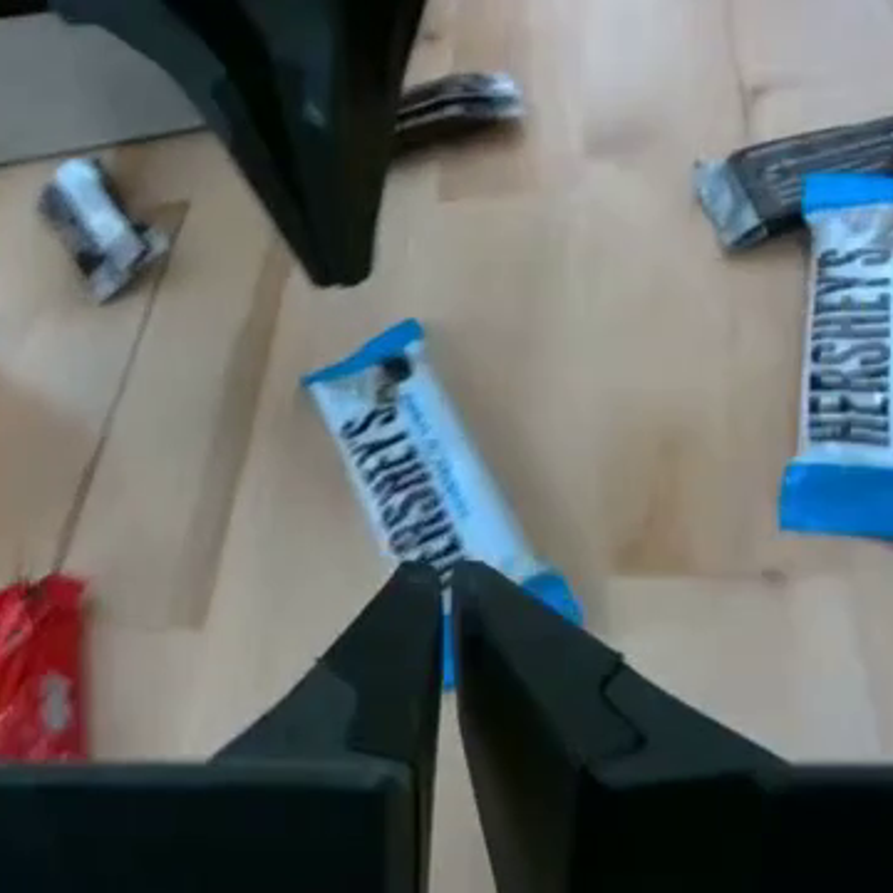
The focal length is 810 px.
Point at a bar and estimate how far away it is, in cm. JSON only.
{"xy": [415, 472], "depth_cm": 17.8}
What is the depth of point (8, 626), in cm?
17.8
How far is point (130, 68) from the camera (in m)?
0.27
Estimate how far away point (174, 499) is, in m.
0.20
